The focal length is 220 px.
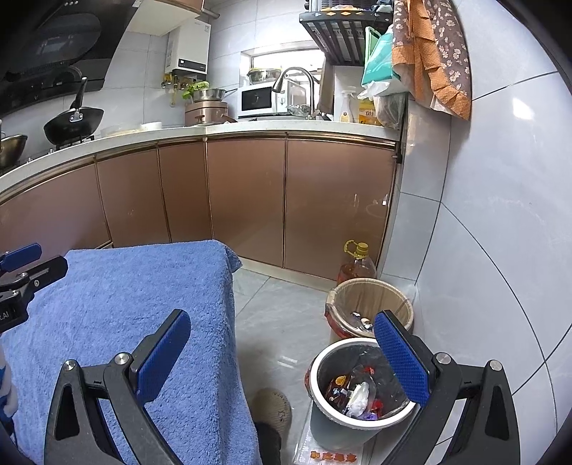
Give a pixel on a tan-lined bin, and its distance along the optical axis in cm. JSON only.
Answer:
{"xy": [368, 297], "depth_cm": 75.3}

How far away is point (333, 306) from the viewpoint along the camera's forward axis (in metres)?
0.618

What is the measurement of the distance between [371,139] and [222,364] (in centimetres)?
82.4

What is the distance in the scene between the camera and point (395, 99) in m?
0.481

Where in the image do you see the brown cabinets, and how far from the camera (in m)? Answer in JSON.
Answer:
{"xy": [250, 200], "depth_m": 1.039}

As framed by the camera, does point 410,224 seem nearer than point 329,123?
Yes

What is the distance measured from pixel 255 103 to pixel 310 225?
103.0cm

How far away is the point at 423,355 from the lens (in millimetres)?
68

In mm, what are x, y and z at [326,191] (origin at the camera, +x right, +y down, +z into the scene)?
(179, -237, 871)

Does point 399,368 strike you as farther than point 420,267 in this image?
No

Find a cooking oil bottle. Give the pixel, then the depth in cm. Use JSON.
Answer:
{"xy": [358, 267], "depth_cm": 83.6}

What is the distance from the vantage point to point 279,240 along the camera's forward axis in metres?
1.073

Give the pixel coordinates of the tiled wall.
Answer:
(501, 250)

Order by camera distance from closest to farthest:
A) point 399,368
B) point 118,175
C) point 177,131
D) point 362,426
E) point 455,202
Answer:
point 399,368
point 362,426
point 455,202
point 118,175
point 177,131

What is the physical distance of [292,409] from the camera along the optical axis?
571 mm

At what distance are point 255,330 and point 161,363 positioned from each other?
864mm

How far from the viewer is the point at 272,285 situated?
1.156 m

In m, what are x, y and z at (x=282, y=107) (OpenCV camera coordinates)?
(0.003, -0.920, 1.217)

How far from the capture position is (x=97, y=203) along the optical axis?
563 mm

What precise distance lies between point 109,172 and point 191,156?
440 millimetres

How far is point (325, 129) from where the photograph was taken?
746 mm
